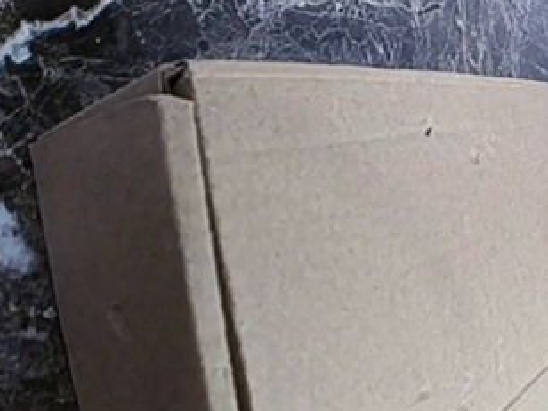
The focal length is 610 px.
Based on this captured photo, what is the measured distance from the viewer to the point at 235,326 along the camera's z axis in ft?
0.30

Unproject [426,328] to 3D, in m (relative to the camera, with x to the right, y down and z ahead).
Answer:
(0.033, 0.026, 0.126)

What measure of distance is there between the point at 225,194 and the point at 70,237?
37mm

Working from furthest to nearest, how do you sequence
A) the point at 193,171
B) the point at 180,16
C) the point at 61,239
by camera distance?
the point at 180,16 → the point at 61,239 → the point at 193,171

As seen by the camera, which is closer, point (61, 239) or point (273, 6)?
point (61, 239)

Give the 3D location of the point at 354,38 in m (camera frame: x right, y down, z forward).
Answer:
(0.028, -0.056, 0.201)

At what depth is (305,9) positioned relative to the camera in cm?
18.3

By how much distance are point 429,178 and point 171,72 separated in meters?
0.07

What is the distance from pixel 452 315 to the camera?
13.5 cm

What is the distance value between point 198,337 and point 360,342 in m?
0.04

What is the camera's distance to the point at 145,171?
91 mm

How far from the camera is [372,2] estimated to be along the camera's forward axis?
210 mm

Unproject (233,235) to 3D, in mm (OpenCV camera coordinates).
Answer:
(-6, 5, 91)

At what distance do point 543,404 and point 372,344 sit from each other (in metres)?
0.10

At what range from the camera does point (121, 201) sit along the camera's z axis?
96 mm

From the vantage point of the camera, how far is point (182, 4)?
0.489ft

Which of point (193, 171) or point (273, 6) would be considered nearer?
point (193, 171)

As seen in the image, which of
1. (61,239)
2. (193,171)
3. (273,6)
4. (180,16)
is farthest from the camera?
(273,6)

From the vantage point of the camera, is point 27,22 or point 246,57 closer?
point 27,22

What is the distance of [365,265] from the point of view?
112 mm

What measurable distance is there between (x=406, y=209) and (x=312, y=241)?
30mm

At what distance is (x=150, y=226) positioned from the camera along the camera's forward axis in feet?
0.30

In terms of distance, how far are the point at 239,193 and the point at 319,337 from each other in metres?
0.03
